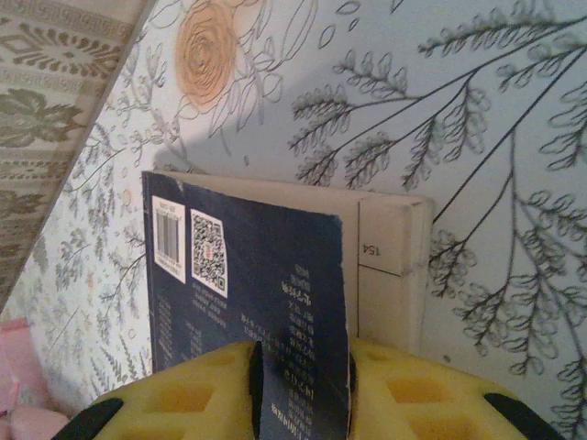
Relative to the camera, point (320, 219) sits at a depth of 77 millimetres.
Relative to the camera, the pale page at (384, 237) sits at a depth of 84 millimetres.
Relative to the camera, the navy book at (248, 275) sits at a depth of 102 millimetres.
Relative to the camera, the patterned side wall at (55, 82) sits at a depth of 222 millimetres.
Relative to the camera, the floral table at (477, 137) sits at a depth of 76 millimetres.
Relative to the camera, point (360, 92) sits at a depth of 93 millimetres.
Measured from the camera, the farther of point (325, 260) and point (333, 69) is point (333, 69).
